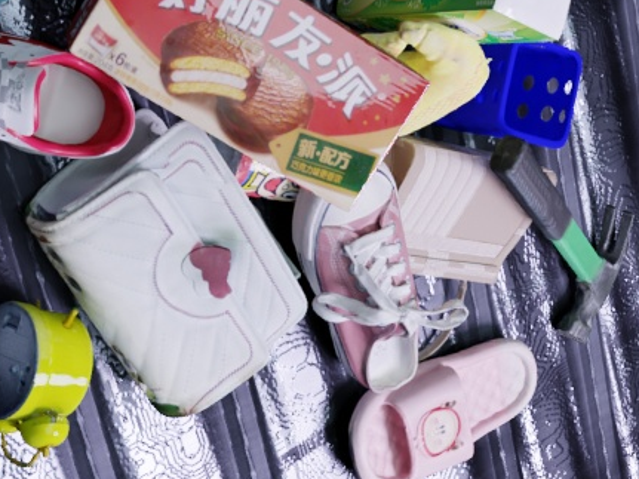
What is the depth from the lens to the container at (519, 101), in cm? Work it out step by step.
Opposite edges: (438, 121), (572, 121)
True span across the line of sight: about 11.4 cm
Apparent span = 572 - 438 = 134 px
Focal length: about 1360 px
Distance = focal length * true span / apparent span = 1360 * 11.4 / 134 = 115.7 cm
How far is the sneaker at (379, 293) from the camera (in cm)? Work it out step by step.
Opposite edges: (303, 190), (410, 379)
True span across the line of sight: about 17.3 cm
Apparent span = sqrt((410 - 303)^2 + (379 - 190)^2) = 217 px
Distance = focal length * true span / apparent span = 1360 * 17.3 / 217 = 108.4 cm
